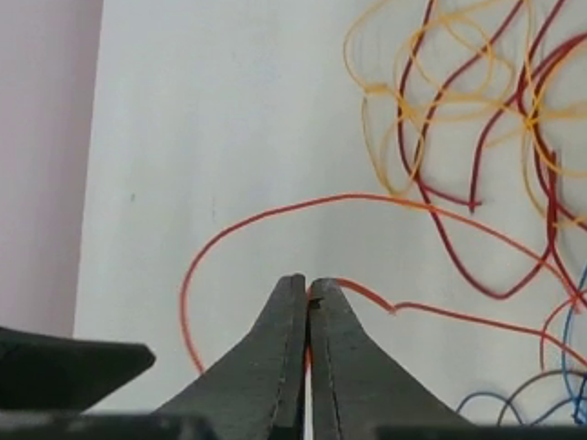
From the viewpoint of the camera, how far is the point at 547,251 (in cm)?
42.8

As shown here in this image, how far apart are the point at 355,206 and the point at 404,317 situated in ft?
0.310

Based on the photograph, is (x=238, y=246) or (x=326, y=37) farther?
(x=238, y=246)

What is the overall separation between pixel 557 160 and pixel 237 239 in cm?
30.2

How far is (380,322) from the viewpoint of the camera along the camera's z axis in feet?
1.699

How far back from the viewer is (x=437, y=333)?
0.482 meters

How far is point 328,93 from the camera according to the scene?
0.575 meters

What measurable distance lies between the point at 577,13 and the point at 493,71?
0.063m

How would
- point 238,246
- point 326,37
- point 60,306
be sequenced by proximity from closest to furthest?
point 326,37
point 238,246
point 60,306

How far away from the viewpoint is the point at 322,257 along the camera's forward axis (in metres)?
0.564

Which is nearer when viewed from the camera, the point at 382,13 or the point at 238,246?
the point at 382,13

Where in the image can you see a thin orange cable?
[197, 259]

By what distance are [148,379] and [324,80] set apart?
0.352m

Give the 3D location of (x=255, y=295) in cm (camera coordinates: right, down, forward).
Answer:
(-3.2, 6.5, 61.8)

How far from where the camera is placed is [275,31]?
0.626 metres

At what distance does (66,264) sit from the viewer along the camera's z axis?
87.2 centimetres

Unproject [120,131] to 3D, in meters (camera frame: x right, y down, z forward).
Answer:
(-0.192, -0.098, 0.797)

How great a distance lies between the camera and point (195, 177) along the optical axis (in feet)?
2.271
